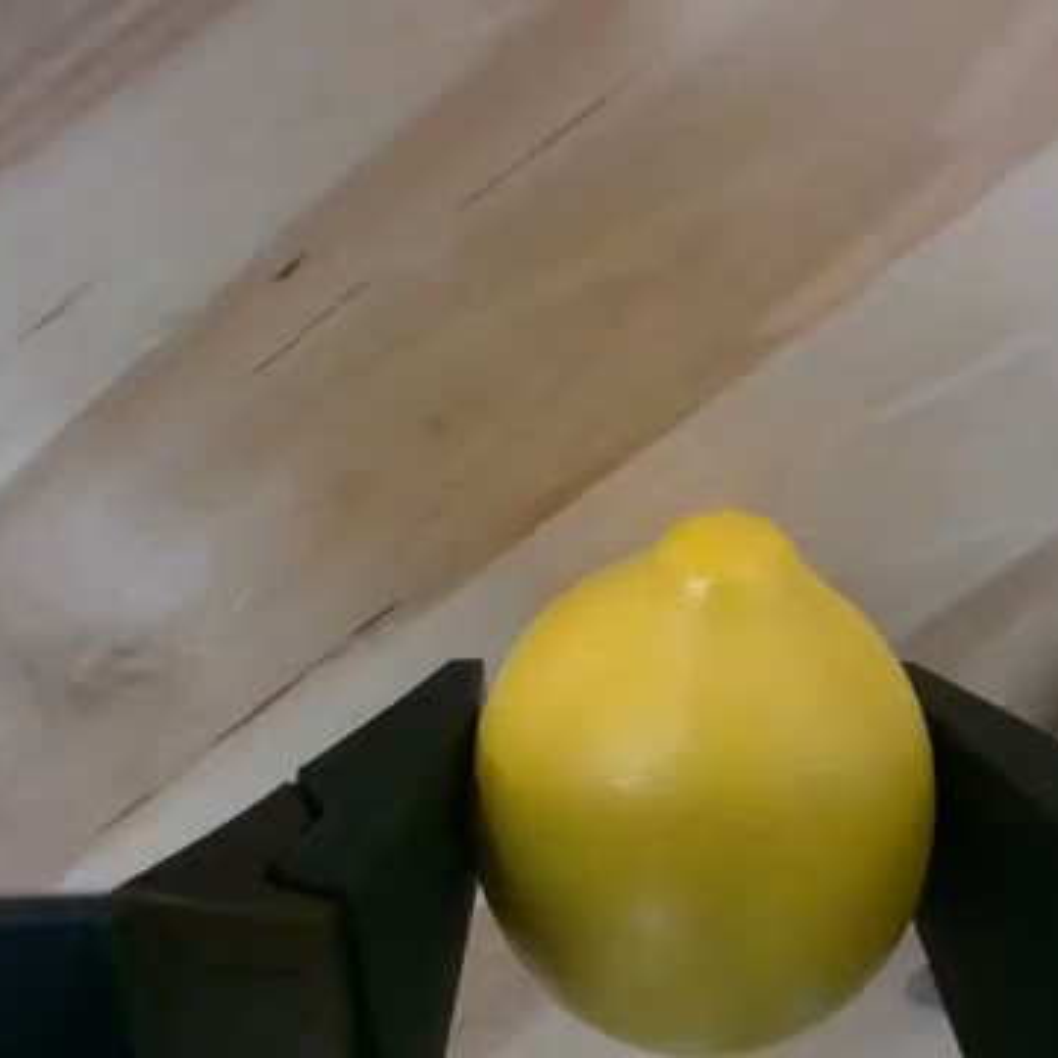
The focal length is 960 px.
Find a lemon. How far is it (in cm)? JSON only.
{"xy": [709, 765], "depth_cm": 7.3}
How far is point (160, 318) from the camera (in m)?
0.10
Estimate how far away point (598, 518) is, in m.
0.12
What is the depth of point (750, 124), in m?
0.10
